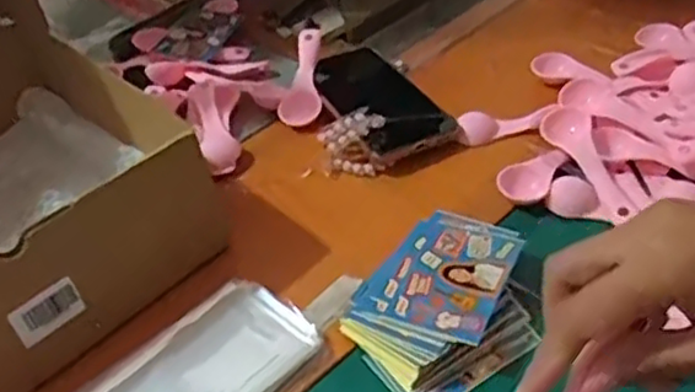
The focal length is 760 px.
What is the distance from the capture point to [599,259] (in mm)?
277

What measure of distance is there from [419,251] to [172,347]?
16.5 centimetres

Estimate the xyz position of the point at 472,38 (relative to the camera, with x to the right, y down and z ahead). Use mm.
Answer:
(117, -148, 710)

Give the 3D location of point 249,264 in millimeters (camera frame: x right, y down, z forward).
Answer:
(-70, 49, 543)

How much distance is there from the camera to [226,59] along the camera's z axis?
728mm

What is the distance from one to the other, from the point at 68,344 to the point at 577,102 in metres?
0.402

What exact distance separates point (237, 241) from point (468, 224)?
167 mm

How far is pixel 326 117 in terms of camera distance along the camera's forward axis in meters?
0.636

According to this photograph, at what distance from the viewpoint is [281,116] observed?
64.2 cm

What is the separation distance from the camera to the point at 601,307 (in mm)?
259

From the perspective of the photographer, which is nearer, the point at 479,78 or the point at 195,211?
the point at 195,211

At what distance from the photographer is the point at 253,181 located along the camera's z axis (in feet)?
1.958

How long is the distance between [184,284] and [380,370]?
0.169 m

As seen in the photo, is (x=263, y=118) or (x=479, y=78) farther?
(x=479, y=78)

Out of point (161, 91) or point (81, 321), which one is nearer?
point (81, 321)

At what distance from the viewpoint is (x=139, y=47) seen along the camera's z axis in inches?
28.97

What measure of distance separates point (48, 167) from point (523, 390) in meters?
0.464

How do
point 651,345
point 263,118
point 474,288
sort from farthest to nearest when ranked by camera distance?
point 263,118
point 474,288
point 651,345

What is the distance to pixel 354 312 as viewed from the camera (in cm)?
45.5

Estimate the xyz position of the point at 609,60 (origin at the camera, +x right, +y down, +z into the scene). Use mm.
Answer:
(226, -116, 646)

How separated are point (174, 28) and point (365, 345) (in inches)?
16.92

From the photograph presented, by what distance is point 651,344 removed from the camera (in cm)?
26.6

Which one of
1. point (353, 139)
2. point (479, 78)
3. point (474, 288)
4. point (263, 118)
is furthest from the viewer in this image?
point (479, 78)
